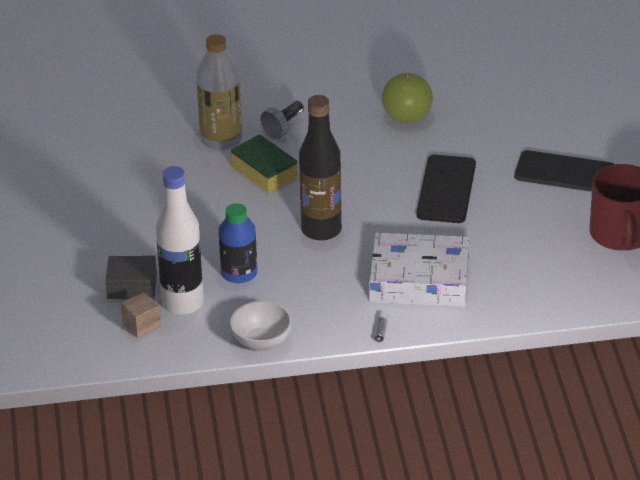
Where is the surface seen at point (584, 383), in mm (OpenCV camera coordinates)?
(473, 256, 4359)

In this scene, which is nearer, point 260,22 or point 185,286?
point 185,286

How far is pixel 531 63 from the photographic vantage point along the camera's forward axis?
3898 mm

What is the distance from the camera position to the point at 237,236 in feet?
11.305

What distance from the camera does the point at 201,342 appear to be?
3401 millimetres

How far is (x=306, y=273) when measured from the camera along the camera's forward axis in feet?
11.520

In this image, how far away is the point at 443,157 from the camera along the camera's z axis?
3.701m

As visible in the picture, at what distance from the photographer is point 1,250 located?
3564 millimetres

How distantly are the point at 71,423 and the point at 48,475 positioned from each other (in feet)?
0.431

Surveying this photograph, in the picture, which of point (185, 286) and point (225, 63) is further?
point (225, 63)

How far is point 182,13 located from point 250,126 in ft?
1.095

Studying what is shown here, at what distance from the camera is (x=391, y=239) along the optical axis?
3.506 meters

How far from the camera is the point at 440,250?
137.19 inches

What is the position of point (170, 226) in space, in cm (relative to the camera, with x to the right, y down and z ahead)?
(-20.6, -1.9, 335.4)

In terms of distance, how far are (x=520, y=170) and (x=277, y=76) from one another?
0.453 metres

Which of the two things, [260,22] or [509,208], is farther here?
[260,22]

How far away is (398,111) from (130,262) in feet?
1.715
